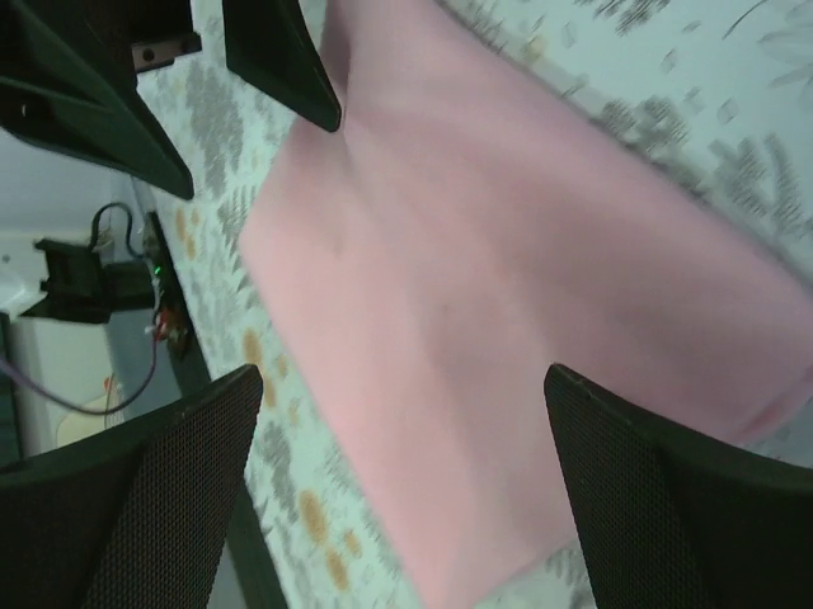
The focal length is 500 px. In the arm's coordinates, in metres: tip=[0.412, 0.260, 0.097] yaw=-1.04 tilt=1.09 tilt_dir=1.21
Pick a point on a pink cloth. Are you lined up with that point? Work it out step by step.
Pink cloth: pixel (445, 248)
Spot straight below the gripper: (548, 345)
Offset right in the image ≈ -0.057 m
Offset up in the image ≈ 0.038 m
Image right, in the arm's axes = (cos(yaw), sin(yaw)) = (cos(-1.04), sin(-1.04)) = (0.506, -0.862)
Image up, in the arm's axes = (-sin(yaw), cos(yaw)) = (0.862, 0.506)
Move = offset right × image right + offset up × image up = -0.057 × (0.506, -0.862) + 0.038 × (0.862, 0.506) = (0.004, 0.068) m
Goal = tip + move = (0.412, 0.260) + (0.004, 0.068) = (0.416, 0.328) m
Distance to move = √(0.004² + 0.068²) = 0.068 m
Lined up (within 0.02 m)? 0.068 ≥ 0.02, so no
